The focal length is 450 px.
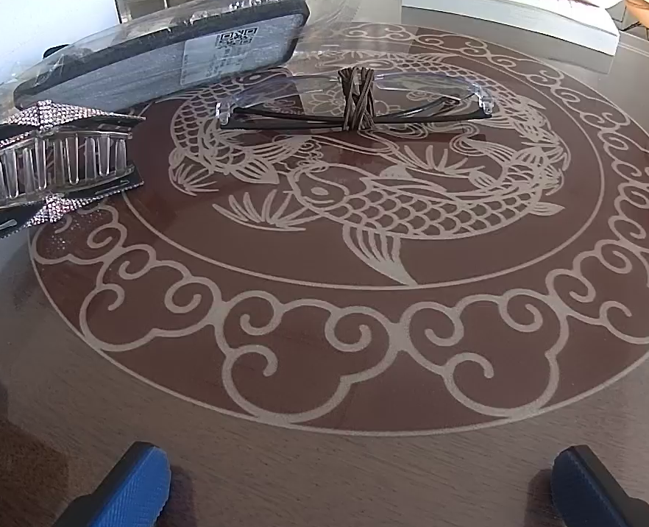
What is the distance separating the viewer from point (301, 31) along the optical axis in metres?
0.236

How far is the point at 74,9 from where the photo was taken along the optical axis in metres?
0.316

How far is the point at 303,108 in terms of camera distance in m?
0.236

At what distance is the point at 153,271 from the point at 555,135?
0.683 ft

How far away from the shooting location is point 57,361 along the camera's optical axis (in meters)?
0.137

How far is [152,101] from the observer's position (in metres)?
0.261

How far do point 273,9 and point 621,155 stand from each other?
0.651 ft

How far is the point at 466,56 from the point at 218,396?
0.923 feet

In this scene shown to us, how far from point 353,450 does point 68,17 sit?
41.4 centimetres

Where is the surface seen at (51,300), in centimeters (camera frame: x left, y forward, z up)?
(10.8, 15.6, -1.1)

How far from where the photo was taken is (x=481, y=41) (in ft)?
1.033

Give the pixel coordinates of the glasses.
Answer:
(358, 107)

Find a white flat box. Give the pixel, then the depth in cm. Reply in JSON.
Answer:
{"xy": [513, 1], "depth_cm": 33.9}

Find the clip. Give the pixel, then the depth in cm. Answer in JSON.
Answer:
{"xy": [49, 159], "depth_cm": 16.5}

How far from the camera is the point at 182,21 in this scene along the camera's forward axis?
18.8cm

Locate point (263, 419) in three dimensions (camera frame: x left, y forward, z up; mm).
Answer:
(18, 120, -43)

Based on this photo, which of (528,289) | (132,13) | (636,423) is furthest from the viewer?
(132,13)

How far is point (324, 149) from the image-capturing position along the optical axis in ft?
0.679

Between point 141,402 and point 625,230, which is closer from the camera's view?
point 141,402

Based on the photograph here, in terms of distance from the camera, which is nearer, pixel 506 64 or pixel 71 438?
pixel 71 438
